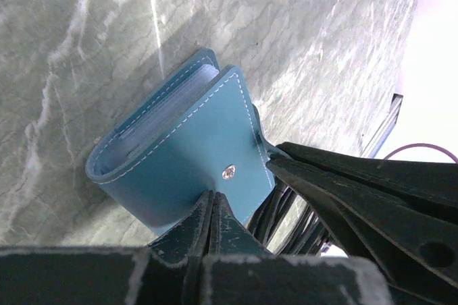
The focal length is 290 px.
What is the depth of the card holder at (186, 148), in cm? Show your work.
Actual size ~ 7.3 cm
Edge pixels: (135, 216), (253, 107)
Apparent size = sqrt((253 - 135)**2 + (216 - 107)**2) = 161 px
Depth = focal length * actual size / apparent size = 290 * 7.3 / 161 = 13.1 cm
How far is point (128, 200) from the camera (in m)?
0.115
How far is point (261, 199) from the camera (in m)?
0.193
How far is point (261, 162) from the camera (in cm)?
16.9
